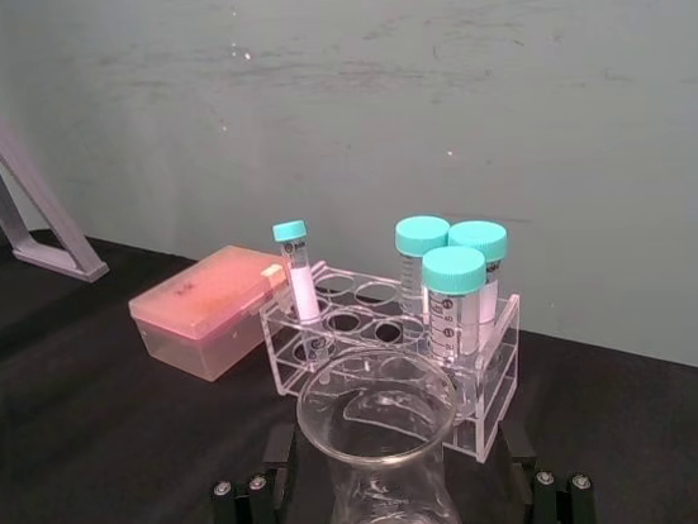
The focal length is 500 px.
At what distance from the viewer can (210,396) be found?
0.38 meters

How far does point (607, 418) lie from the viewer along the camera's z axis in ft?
1.02

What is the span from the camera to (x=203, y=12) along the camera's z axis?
767mm

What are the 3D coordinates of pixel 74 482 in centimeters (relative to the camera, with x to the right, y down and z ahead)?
(-17.6, 14.1, 32.1)

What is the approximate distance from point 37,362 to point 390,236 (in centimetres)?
50.0

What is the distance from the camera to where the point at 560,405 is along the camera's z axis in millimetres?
326

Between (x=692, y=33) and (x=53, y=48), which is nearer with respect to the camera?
(x=692, y=33)

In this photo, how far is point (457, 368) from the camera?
0.27m

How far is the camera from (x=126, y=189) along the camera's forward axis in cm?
109.1

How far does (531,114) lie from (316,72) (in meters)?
0.31

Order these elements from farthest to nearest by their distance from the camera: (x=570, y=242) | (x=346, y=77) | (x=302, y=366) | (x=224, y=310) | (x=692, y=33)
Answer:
(x=346, y=77)
(x=570, y=242)
(x=692, y=33)
(x=224, y=310)
(x=302, y=366)

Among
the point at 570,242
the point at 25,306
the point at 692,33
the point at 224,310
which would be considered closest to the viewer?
the point at 224,310

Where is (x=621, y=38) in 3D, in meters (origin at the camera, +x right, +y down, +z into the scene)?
(0.287, -0.235, 0.512)

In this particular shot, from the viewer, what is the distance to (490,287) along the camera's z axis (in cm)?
28.9

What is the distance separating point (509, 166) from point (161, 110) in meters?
0.64

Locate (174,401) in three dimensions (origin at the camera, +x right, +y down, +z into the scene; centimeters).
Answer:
(-13.2, 10.6, 37.8)

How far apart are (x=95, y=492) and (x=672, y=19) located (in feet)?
2.10

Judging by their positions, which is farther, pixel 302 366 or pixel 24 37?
pixel 24 37

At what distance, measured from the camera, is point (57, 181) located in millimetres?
1222

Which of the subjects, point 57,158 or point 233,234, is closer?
point 233,234

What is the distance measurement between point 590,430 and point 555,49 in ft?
1.40

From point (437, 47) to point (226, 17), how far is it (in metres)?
0.34

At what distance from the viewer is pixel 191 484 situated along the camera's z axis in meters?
0.31
